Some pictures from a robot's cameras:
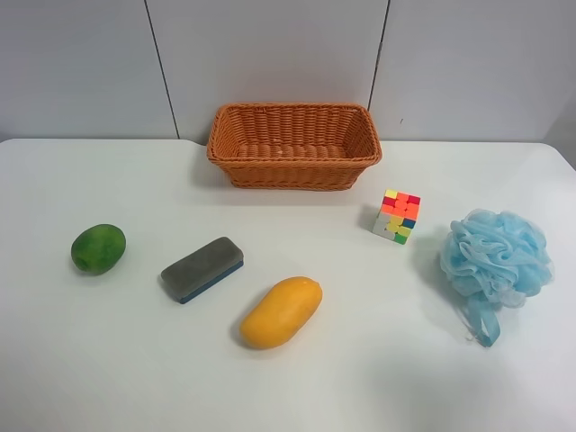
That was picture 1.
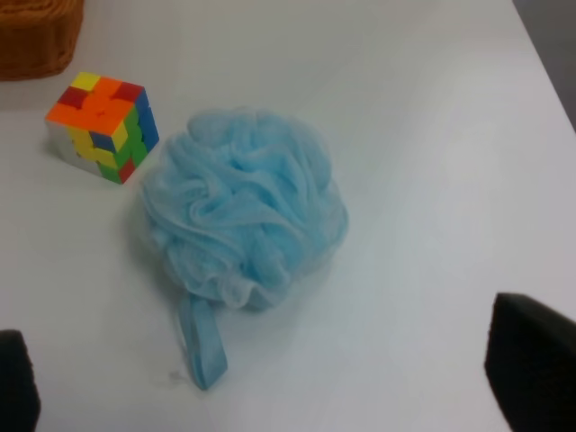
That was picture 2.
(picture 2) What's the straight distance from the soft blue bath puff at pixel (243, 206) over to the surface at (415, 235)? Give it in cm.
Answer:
12 centimetres
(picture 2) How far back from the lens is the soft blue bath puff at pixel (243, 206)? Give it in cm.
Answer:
Somewhere near 29 centimetres.
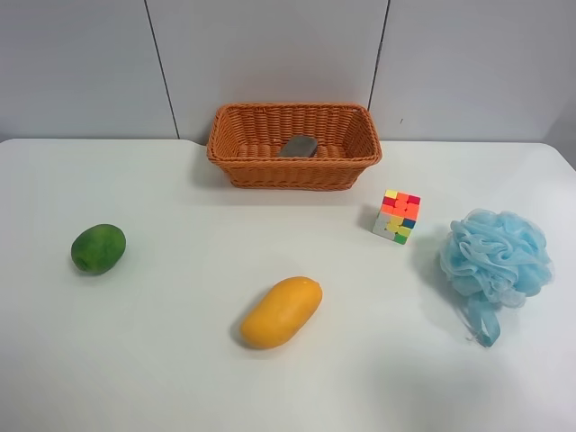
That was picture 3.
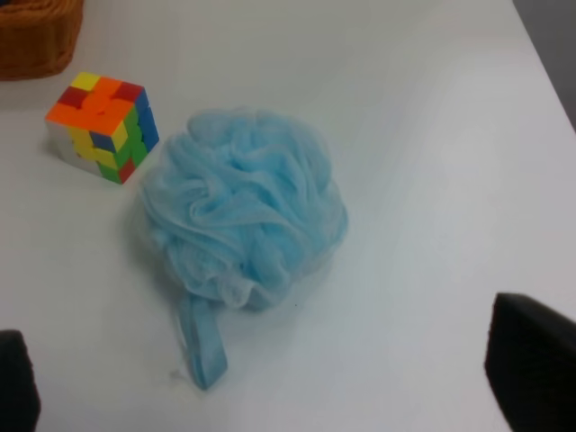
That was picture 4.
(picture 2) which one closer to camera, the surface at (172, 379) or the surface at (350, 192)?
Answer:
Going with the surface at (172, 379).
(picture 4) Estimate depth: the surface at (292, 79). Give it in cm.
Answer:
It's about 46 centimetres away.
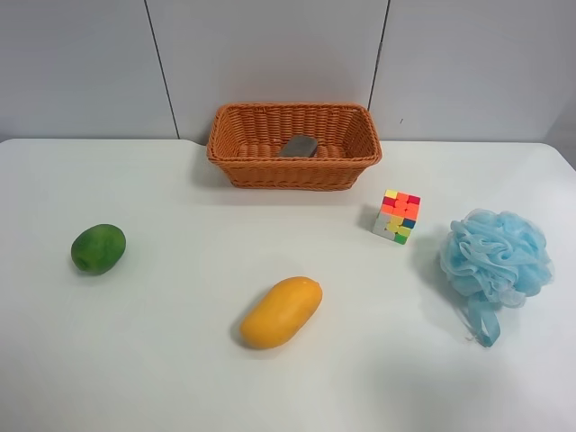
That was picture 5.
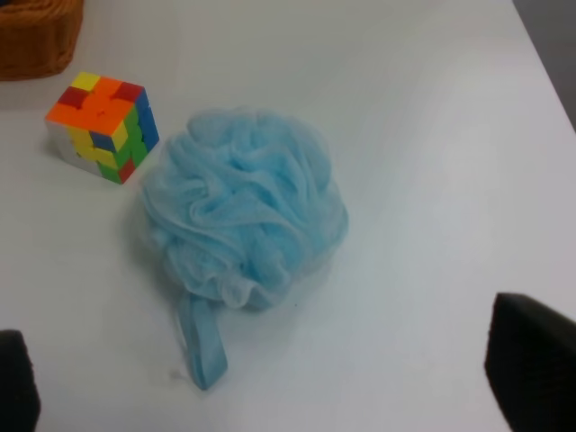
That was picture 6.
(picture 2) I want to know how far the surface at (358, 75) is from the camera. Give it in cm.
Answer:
The surface at (358, 75) sits about 44 centimetres away.
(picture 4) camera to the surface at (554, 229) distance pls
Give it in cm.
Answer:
That's 36 centimetres.
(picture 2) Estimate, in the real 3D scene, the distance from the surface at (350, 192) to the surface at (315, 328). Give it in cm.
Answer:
Around 10 centimetres.
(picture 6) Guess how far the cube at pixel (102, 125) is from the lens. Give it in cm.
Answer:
It's roughly 35 centimetres from the lens.
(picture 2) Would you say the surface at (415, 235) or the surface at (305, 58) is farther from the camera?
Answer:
The surface at (305, 58), I'd say.
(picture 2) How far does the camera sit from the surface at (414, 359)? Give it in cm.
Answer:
That's 30 centimetres.
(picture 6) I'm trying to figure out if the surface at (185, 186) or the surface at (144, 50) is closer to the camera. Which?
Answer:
The surface at (185, 186) is closer to the camera.
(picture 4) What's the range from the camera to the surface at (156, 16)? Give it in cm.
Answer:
Close to 51 centimetres.
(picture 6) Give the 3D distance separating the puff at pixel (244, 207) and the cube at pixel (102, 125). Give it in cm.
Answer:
Around 12 centimetres, point to point.
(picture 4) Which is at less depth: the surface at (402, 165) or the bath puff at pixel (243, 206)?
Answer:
Pretty sure it's the bath puff at pixel (243, 206).
